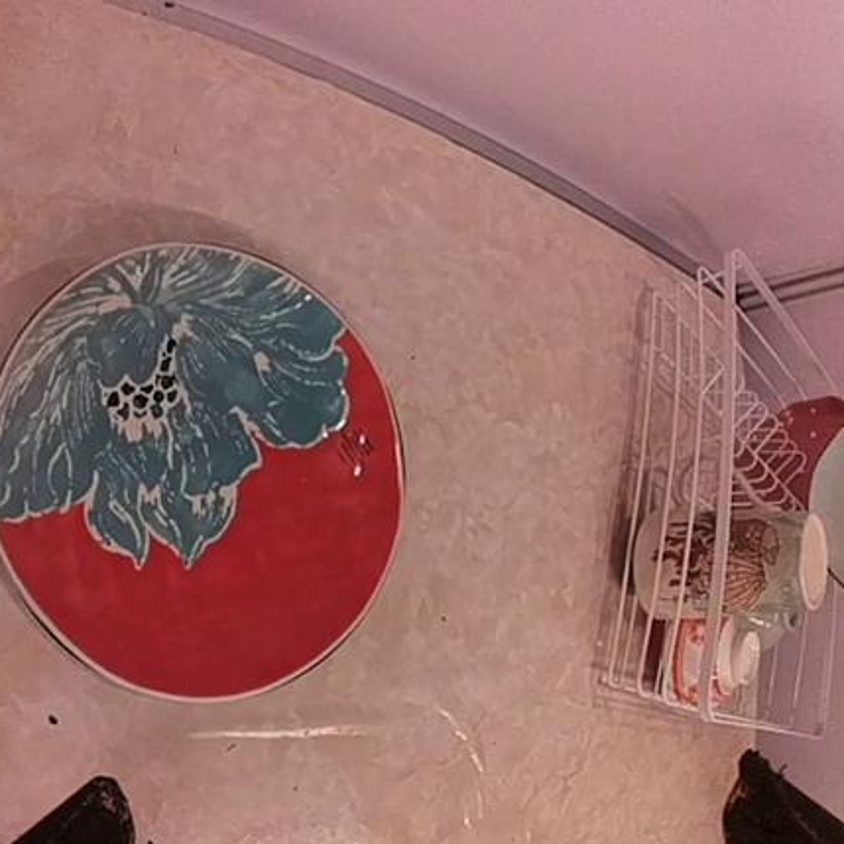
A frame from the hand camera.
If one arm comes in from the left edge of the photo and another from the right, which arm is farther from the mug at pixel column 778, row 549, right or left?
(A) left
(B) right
A
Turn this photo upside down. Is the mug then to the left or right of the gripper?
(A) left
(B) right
A
